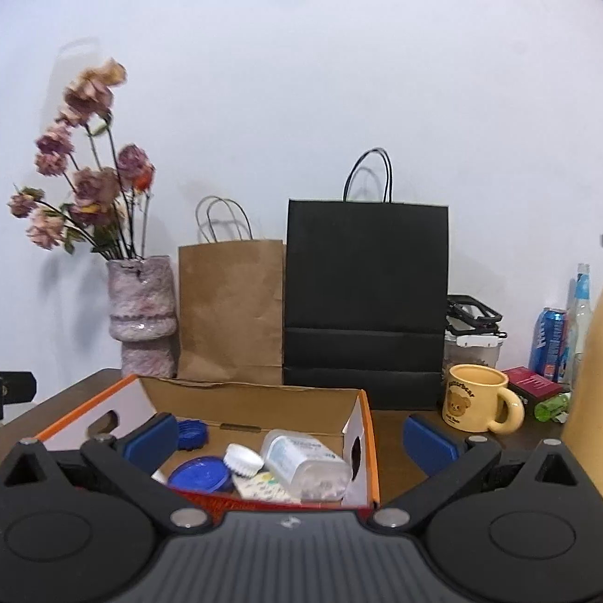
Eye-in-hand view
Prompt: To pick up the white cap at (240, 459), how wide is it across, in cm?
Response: 3.9

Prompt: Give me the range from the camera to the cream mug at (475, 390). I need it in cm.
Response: 43.6

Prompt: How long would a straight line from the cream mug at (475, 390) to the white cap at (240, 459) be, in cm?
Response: 33.2

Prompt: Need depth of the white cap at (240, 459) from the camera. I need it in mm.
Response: 337

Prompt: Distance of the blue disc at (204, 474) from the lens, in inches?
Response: 12.6

